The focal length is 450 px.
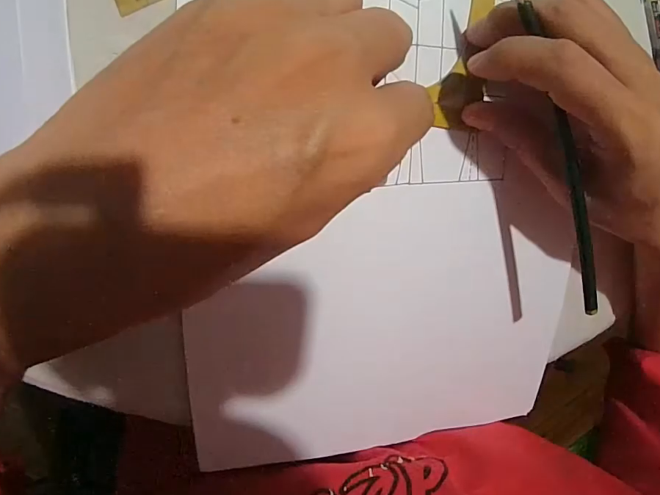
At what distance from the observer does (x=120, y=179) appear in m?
0.091

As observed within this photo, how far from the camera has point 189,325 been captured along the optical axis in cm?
19.9

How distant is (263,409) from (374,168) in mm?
160

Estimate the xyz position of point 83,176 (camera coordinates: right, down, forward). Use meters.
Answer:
(-0.054, -0.015, 0.088)

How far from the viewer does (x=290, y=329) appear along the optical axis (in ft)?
0.701

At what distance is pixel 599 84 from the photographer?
13.4 centimetres

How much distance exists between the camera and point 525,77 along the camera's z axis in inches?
5.87

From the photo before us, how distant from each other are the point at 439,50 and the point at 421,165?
0.055 m

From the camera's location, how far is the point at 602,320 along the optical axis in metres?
0.284

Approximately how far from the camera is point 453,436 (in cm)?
26.4

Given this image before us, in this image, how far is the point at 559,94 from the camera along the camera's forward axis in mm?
144

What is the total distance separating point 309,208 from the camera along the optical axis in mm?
111

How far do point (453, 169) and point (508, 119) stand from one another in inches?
1.43

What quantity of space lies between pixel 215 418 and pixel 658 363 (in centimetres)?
31.4

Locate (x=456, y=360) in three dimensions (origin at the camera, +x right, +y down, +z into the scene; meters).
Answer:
(0.074, 0.066, 0.250)

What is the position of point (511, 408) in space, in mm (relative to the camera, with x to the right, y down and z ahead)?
(125, 111, 279)

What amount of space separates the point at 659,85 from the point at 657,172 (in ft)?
0.125
